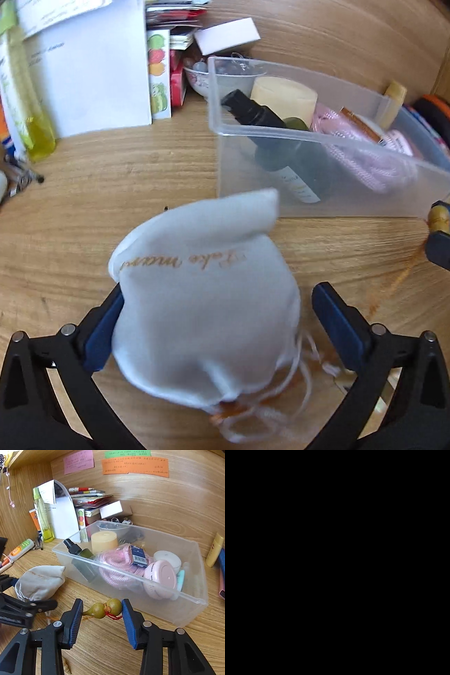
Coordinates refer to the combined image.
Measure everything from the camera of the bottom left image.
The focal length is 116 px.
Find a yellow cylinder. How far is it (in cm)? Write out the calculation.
Location: (103, 539)
Edges: (91, 544), (117, 537)
Size in pixels = √((117 - 91)² + (544 - 537)²) = 27 px
Actual size ≈ 5.2 cm
Distance from the camera = focal length · actual size / size in pixels = 116 · 5.2 / 27 = 22.3 cm
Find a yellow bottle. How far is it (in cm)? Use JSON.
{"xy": [41, 515], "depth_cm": 32.3}
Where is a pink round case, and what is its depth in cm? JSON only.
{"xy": [162, 578], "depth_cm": 14.9}
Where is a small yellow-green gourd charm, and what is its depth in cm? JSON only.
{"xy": [104, 608], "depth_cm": 10.8}
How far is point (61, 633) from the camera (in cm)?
7.1
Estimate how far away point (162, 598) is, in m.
0.124
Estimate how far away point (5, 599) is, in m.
0.117
